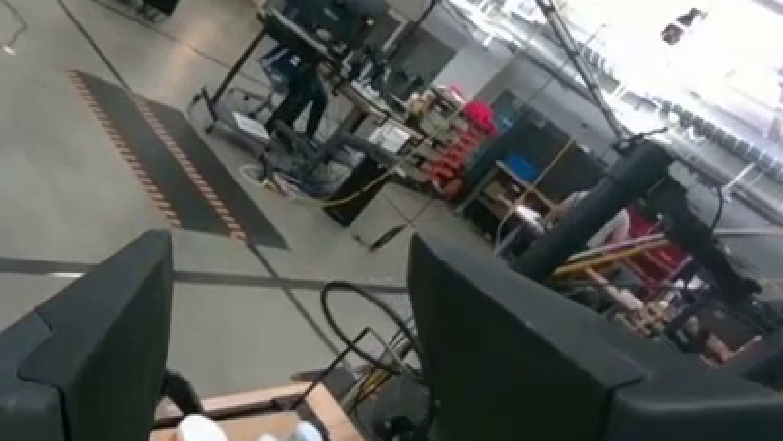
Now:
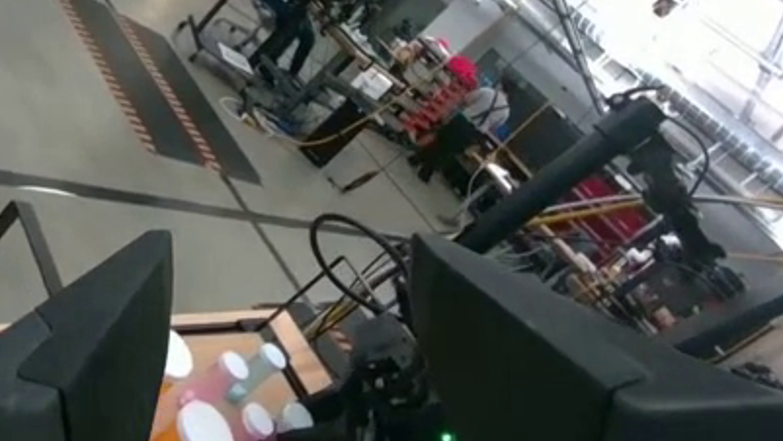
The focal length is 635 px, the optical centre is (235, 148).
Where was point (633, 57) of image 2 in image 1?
[649, 85]
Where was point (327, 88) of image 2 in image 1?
[344, 146]
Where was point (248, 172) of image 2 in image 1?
[275, 238]
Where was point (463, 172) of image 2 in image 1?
[493, 217]
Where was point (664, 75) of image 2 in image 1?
[684, 100]
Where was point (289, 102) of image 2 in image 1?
[309, 163]
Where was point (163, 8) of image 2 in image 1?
[176, 84]
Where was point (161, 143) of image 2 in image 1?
[185, 217]
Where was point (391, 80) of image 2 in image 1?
[408, 133]
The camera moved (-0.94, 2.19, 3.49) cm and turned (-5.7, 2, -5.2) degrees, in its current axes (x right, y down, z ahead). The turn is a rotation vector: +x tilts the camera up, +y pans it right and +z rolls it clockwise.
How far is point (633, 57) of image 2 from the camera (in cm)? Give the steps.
Match in image 1: (649, 85)
Lens distortion: small
Corrected for the turn = (649, 85) rotated by (5.7, -2, 5.2) degrees = (630, 59)
Disparity in x = 630 - 633 = -3 px, too small to triangulate
Depth by eye ≈ 441.5 cm
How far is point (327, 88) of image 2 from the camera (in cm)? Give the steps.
Match in image 1: (344, 146)
Lens distortion: small
Corrected for the turn = (344, 146) rotated by (5.7, -2, 5.2) degrees = (324, 92)
Disparity in y = 92 - 88 = 4 px, too small to triangulate
Depth by eye ≈ 475.9 cm
